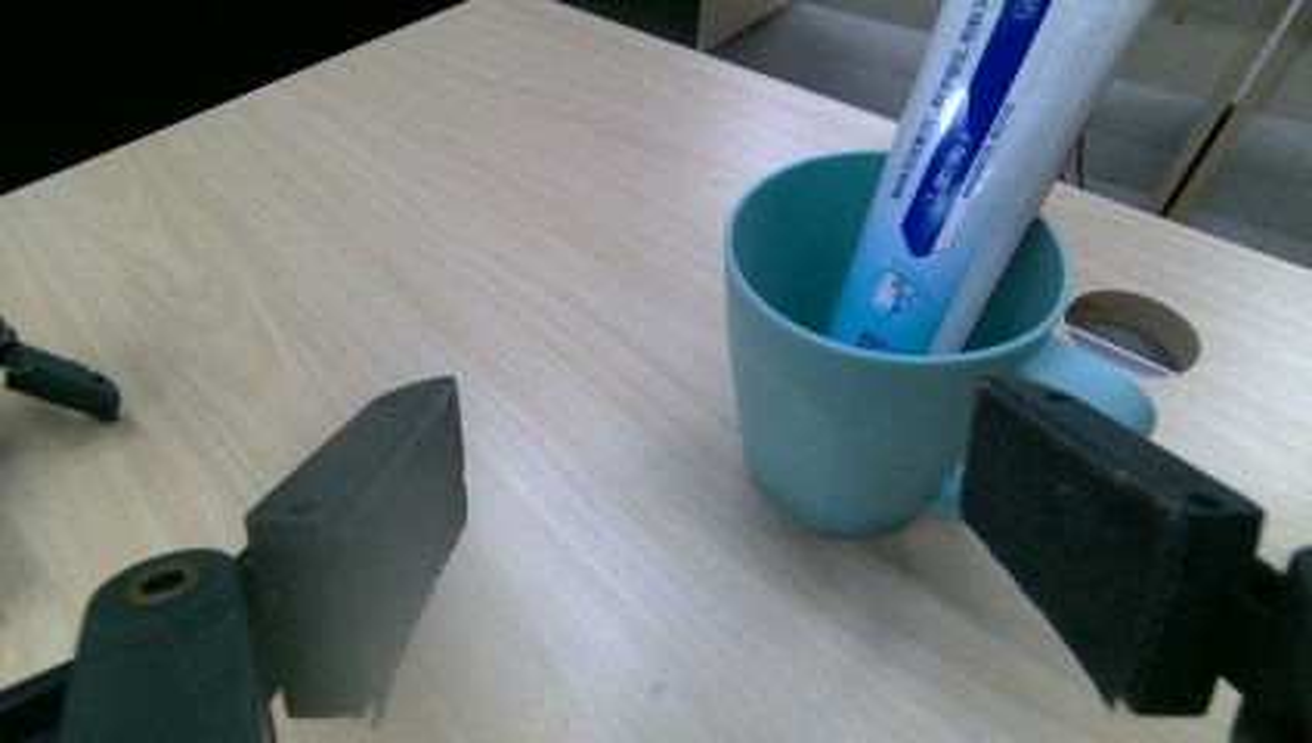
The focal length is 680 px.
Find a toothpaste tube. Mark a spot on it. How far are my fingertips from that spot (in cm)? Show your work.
Where the fingertips would meet: at (708, 410), depth: about 11.2 cm
Toothpaste tube: at (1022, 57), depth: about 15.6 cm
Ahead = object depth - fingertip depth = 15.6 - 11.2 = 4.4 cm
Right of the fingertips: about 7.7 cm
Down from the fingertips: about -8.0 cm
Distance = sqrt(ahead^2 + right^2 + down^2) = sqrt(4.4^2 + 7.7^2 + (-8.0)^2) = 11.9 cm
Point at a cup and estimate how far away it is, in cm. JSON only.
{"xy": [855, 416], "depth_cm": 17.0}
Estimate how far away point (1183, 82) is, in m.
1.146
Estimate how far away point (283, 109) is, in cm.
47.0
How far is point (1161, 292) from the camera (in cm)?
29.4
